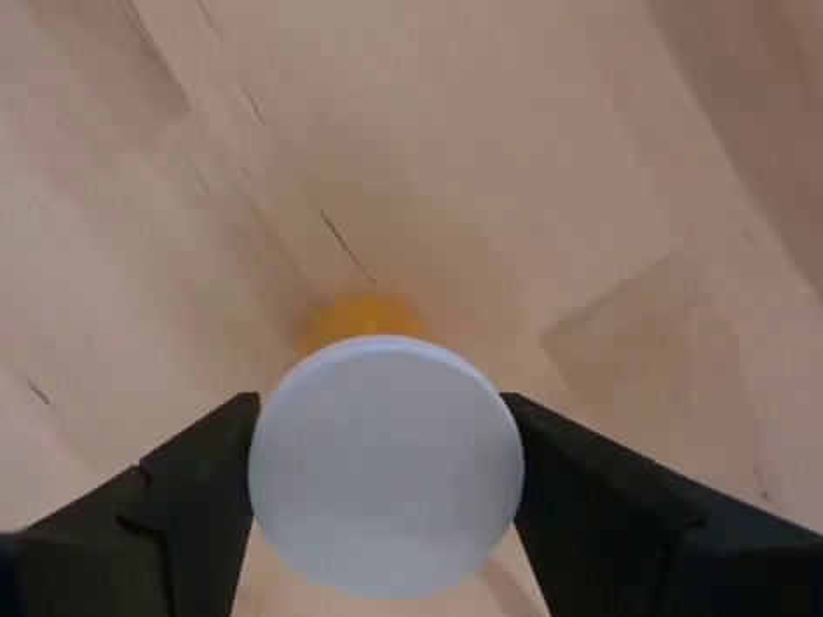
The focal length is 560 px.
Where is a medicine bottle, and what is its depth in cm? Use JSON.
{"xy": [386, 457], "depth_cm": 8.7}
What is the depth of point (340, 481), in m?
0.088
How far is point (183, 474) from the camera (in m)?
0.070
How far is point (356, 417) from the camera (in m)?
0.086
